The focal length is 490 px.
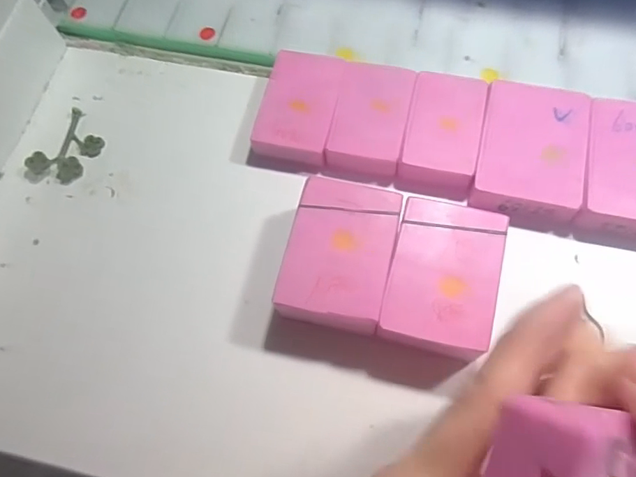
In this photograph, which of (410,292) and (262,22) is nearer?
(410,292)

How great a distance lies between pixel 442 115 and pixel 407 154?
0.034 meters

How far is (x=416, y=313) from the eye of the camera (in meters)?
0.230

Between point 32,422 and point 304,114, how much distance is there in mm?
225

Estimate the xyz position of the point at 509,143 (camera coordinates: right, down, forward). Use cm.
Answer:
(11.0, -5.4, 27.4)

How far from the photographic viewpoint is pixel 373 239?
245mm

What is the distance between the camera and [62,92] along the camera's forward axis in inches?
13.36

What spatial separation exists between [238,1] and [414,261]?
0.235 m

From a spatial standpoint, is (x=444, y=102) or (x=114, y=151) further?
(x=114, y=151)

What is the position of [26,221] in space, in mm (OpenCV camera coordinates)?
(-175, -10, 306)

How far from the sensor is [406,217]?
0.246 meters

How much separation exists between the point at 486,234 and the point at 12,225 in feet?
0.907

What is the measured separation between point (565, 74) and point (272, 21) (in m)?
0.196

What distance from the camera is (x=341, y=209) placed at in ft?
0.829

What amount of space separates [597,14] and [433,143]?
0.525ft

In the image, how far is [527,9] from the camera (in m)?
0.325

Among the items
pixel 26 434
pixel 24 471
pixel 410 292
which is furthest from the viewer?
pixel 24 471

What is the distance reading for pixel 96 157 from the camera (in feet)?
1.041

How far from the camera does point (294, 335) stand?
10.30 inches

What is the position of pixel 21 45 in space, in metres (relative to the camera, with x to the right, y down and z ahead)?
(-0.183, -0.119, 0.317)

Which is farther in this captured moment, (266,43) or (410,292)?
(266,43)

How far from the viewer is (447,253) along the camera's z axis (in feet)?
0.782

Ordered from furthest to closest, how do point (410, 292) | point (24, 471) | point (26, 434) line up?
point (24, 471) → point (26, 434) → point (410, 292)
